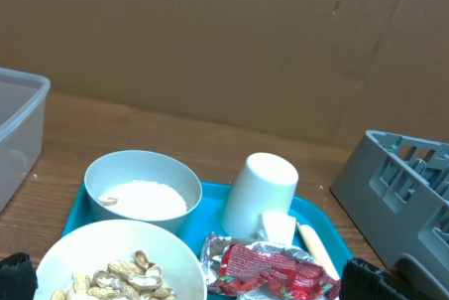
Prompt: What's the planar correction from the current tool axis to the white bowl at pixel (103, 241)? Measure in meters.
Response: You'd move 0.071 m to the left and 0.108 m down.

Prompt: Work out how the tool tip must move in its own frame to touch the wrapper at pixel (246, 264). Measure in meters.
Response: In the gripper's frame, the offset from the fingertips to the wrapper at pixel (246, 264) is 0.043 m to the right, 0.107 m down and 0.111 m forward.

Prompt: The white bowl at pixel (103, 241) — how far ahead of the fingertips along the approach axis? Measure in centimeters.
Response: Around 13.8 cm to go.

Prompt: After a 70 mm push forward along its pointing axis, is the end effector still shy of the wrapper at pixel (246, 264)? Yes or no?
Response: yes

